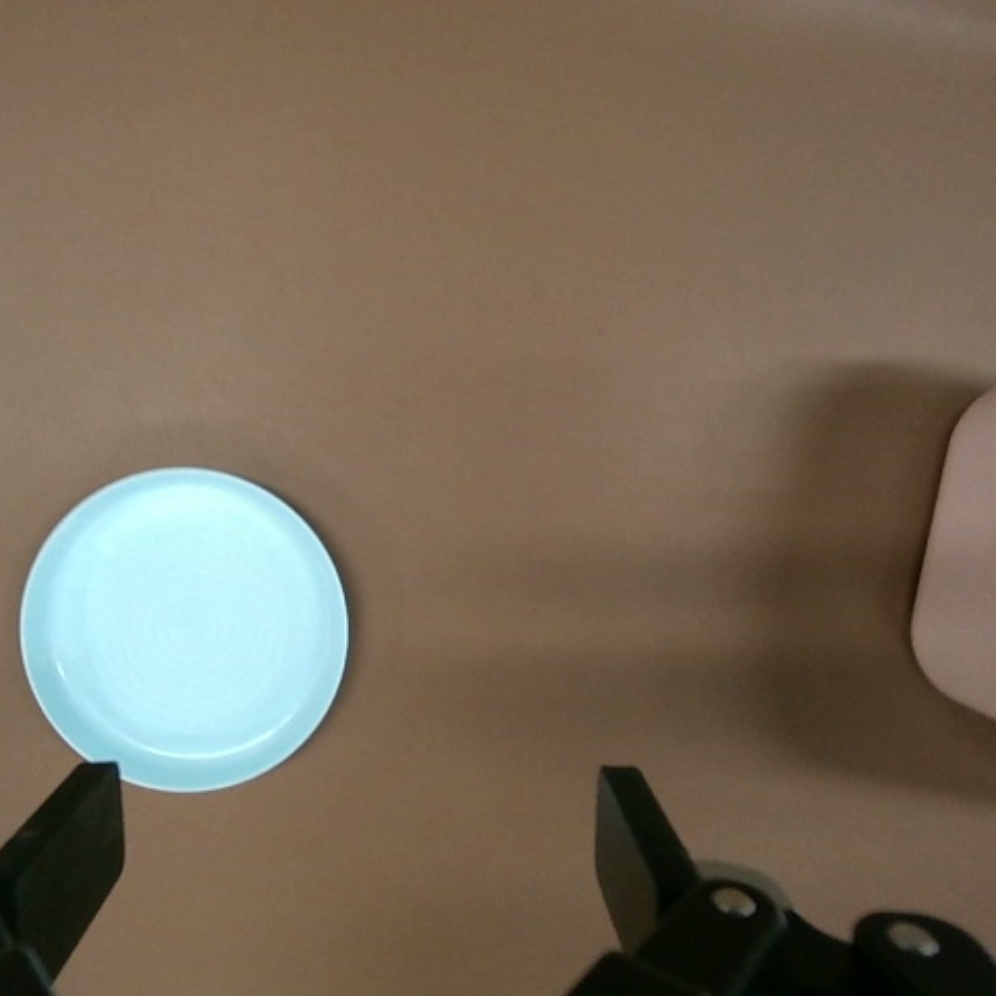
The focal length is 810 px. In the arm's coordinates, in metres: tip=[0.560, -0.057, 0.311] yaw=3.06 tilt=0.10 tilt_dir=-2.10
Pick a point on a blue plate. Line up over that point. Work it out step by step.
Blue plate: pixel (183, 613)
Going straight down, the gripper lands at: (370, 613)
Offset right in the picture ≈ -0.111 m
Offset up in the picture ≈ 0.003 m
Picture right, in the arm's axes = (cos(yaw), sin(yaw)) = (cos(3.06), sin(3.06)) = (-0.997, 0.082)
Picture up, in the arm's axes = (-sin(yaw), cos(yaw)) = (-0.082, -0.997)
Move = offset right × picture right + offset up × picture up = -0.111 × (-0.997, 0.082) + 0.003 × (-0.082, -0.997) = (0.110, -0.012) m
Goal = tip + move = (0.560, -0.057) + (0.110, -0.012) = (0.670, -0.069) m
Distance to move = √(0.110² + (-0.012)²) = 0.111 m
Lined up before moving (within 0.02 m)? 0.111 ≥ 0.02, so no
